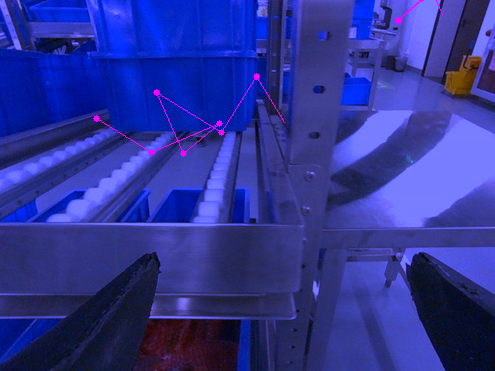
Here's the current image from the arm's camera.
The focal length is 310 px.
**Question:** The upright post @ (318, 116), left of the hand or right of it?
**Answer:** right

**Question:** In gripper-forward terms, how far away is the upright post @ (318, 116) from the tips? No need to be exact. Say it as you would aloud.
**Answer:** twenty-four centimetres

